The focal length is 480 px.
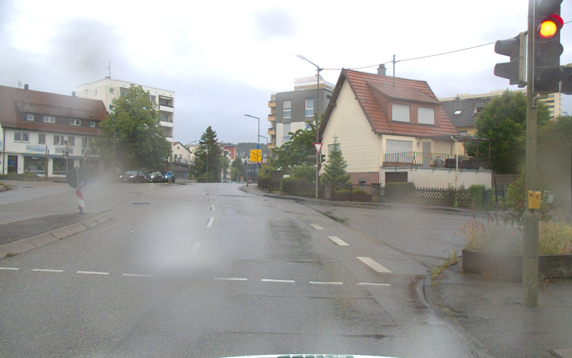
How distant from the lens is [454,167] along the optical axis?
31.6 m

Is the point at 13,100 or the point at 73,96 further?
the point at 73,96

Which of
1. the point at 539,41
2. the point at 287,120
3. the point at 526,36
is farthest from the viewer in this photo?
the point at 287,120

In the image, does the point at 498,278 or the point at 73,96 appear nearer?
the point at 498,278

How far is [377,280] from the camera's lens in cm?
724

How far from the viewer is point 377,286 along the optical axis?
6884mm

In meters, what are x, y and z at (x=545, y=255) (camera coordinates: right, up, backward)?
(3.53, -1.05, -6.66)

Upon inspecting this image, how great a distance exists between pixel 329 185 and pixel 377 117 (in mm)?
6173

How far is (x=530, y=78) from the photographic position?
5716 millimetres

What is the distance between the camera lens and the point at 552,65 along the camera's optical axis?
209 inches

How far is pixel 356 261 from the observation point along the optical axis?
28.9 ft

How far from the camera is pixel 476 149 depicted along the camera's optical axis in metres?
41.1

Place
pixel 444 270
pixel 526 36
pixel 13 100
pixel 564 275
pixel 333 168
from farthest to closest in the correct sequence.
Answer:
1. pixel 13 100
2. pixel 333 168
3. pixel 444 270
4. pixel 564 275
5. pixel 526 36

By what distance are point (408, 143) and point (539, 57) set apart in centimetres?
2906

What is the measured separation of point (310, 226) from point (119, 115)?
212 feet

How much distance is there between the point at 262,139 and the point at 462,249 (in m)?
54.6

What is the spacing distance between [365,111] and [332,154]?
391 centimetres

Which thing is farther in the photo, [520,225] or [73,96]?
[73,96]

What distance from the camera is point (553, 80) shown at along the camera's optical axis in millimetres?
5271

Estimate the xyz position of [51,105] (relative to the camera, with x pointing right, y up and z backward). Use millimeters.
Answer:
(-37405, 10552, -75259)

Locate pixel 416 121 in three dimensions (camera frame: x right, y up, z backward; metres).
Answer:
(9.13, 3.77, -35.05)

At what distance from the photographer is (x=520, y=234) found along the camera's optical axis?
301 inches

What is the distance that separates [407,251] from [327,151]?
93.1 feet
